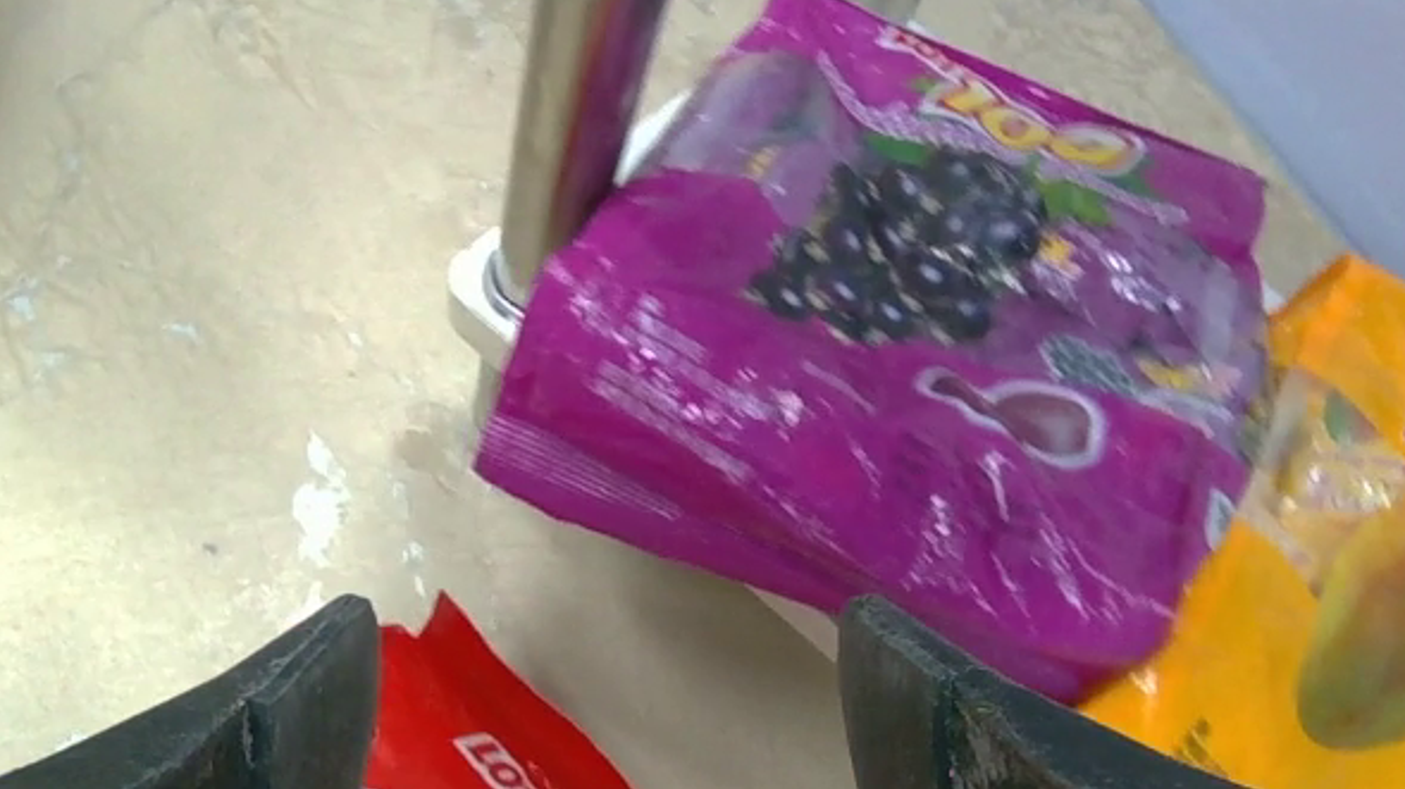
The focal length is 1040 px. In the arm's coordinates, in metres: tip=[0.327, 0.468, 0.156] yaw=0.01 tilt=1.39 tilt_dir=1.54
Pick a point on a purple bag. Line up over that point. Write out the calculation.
Purple bag: pixel (886, 373)
Spot straight below the gripper: (538, 765)
Gap right in the picture ≈ 0.060 m
Gap up in the picture ≈ 0.064 m
Picture right, in the arm's axes = (cos(yaw), sin(yaw)) = (cos(0.01), sin(0.01)) = (1.000, 0.010)
Picture up, in the arm's axes = (-sin(yaw), cos(yaw)) = (-0.010, 1.000)
Move = gap right · picture right + gap up · picture up = 0.060 · (1.000, 0.010) + 0.064 · (-0.010, 1.000) = (0.059, 0.065) m
Target = tip + move = (0.327, 0.468) + (0.059, 0.065) = (0.386, 0.533) m
Distance to move = √(0.059² + 0.065²) = 0.088 m
Lined up to begin with (within 0.02 m)? 0.088 ≥ 0.02, so no
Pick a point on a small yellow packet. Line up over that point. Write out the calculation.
Small yellow packet: pixel (1377, 678)
Spot straight below the gripper: (538, 765)
Gap right in the picture ≈ 0.166 m
Gap up in the picture ≈ 0.011 m
Picture right, in the arm's axes = (cos(yaw), sin(yaw)) = (cos(0.01), sin(0.01)) = (1.000, 0.010)
Picture up, in the arm's axes = (-sin(yaw), cos(yaw)) = (-0.010, 1.000)
Move = gap right · picture right + gap up · picture up = 0.166 · (1.000, 0.010) + 0.011 · (-0.010, 1.000) = (0.166, 0.013) m
Target = tip + move = (0.327, 0.468) + (0.166, 0.013) = (0.493, 0.481) m
Distance to move = √(0.166² + 0.013²) = 0.167 m
Lined up to begin with (within 0.02 m)? 0.167 ≥ 0.02, so no
